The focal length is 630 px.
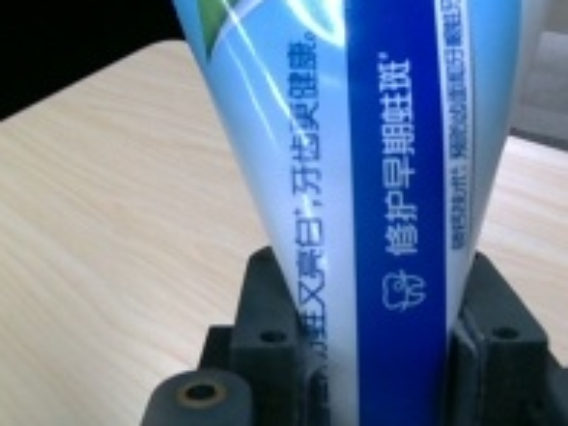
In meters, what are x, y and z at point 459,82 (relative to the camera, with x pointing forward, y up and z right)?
(0.075, 0.015, 0.021)

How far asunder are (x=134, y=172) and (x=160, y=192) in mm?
34

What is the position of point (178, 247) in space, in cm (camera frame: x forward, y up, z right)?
(34.4, -1.9, -5.7)

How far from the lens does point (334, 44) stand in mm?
74

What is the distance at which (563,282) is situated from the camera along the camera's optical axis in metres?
0.278

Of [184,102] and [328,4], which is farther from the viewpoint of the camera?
[184,102]

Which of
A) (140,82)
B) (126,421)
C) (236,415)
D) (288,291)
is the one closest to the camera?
(236,415)

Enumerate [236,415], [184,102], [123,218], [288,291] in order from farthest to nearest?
[184,102], [123,218], [288,291], [236,415]

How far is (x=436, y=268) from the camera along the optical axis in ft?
0.257

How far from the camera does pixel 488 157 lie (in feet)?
0.260

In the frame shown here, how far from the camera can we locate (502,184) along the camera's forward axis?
340 mm

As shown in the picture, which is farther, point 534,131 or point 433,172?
point 534,131

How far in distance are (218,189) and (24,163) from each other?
158 mm

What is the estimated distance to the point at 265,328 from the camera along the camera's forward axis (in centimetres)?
7.8

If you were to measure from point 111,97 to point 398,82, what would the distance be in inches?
18.21

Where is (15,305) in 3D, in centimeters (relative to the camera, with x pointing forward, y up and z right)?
(33.0, -4.9, -13.9)

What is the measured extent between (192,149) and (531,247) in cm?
22.6

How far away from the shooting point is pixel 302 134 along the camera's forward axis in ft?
0.253

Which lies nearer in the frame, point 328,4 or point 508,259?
point 328,4

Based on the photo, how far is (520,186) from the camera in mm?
336

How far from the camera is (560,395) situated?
6.7 centimetres
